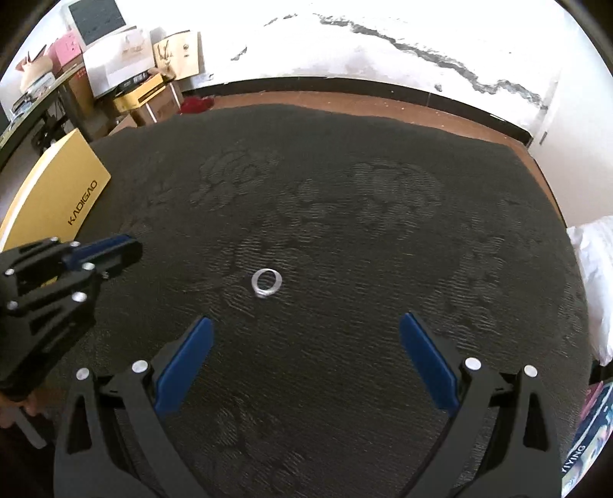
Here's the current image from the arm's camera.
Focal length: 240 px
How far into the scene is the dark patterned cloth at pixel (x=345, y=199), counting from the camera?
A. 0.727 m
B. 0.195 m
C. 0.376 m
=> B.
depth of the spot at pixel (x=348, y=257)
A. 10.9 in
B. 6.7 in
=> B.
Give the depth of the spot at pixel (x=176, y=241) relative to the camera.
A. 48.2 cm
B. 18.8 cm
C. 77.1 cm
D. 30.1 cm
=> B.
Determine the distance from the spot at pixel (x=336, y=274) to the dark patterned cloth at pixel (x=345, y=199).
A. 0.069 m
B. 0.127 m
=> A.
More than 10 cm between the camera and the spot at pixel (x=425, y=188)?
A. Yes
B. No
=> A.
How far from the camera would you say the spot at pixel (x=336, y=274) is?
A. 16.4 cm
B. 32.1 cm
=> A.
